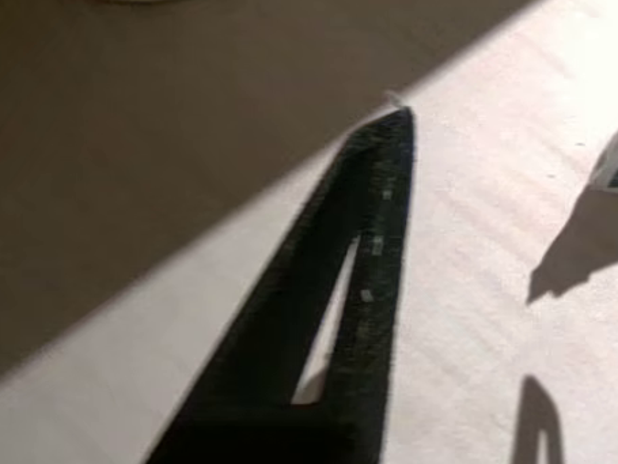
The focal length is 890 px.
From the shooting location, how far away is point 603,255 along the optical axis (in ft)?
0.754

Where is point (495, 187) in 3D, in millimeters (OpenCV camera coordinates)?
(51, -12, 238)

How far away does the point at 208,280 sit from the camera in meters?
0.233

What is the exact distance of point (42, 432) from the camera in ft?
0.727

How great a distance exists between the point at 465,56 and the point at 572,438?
0.370 feet

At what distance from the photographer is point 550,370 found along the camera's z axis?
0.219 m

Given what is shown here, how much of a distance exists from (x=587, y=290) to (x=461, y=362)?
39 mm

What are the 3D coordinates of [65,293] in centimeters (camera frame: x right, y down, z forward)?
(-5.7, 1.4, 23.5)

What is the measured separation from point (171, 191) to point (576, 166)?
11.0 cm

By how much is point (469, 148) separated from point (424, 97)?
21 millimetres

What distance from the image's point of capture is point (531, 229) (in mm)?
233

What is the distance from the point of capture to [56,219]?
0.244 m

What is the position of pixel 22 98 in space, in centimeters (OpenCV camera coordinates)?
(-7.6, -3.7, 26.0)

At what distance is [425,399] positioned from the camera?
21.8 cm

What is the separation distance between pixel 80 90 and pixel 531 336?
5.53 inches

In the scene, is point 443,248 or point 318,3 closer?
point 443,248

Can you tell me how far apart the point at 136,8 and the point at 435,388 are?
141 millimetres

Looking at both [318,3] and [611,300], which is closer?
[611,300]

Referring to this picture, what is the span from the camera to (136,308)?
0.232 metres

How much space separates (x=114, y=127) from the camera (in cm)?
25.4
